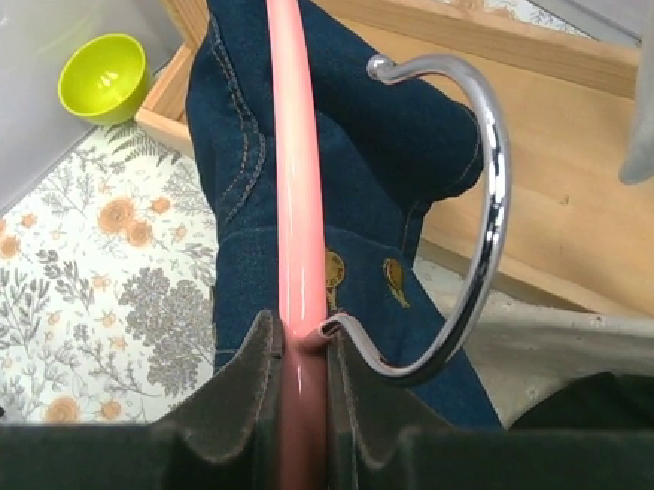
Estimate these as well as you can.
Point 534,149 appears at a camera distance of 556 mm.
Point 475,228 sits 538 mm from the camera.
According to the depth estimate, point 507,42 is 570 mm from the camera.
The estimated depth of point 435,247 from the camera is 504 mm.
